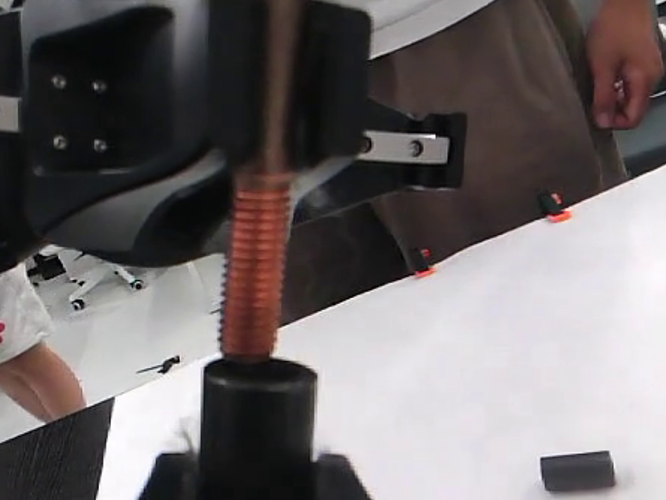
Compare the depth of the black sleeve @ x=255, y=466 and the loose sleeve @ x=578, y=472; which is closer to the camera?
black sleeve
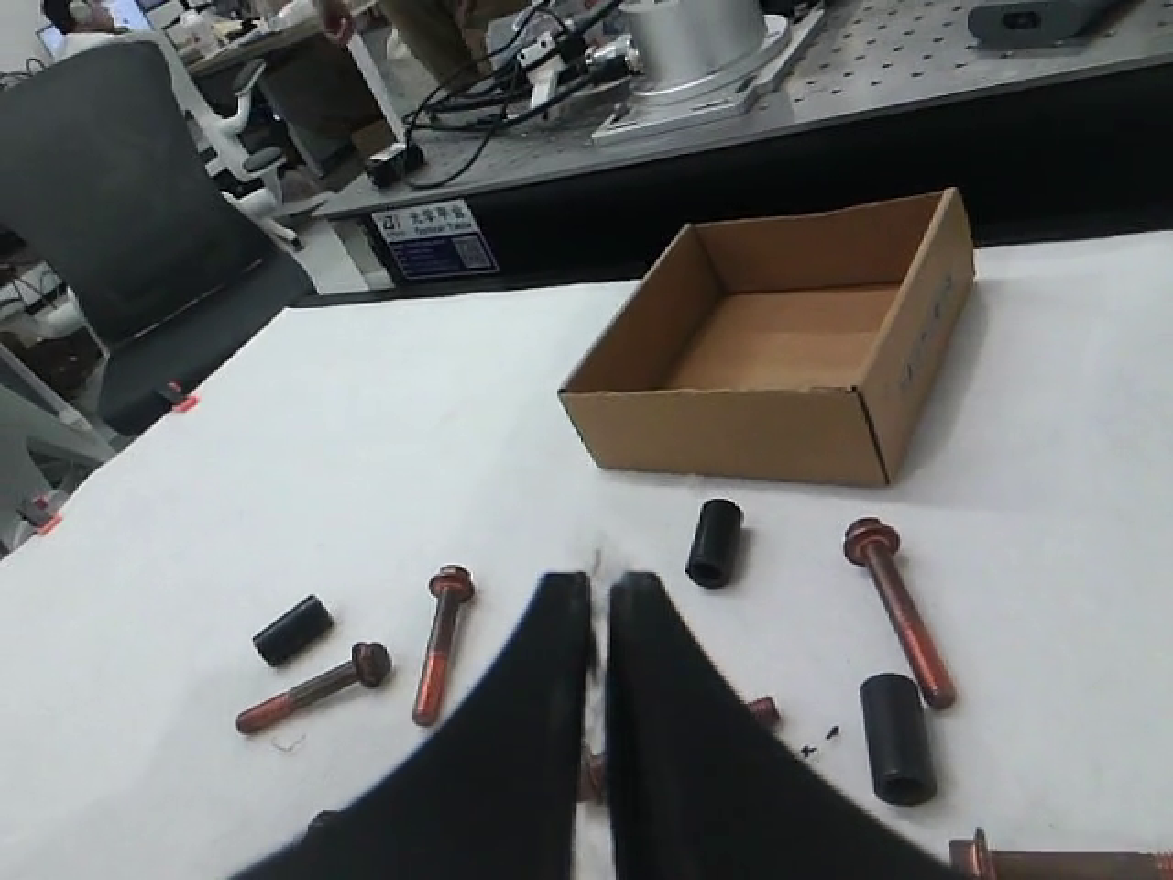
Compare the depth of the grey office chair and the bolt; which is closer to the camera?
bolt
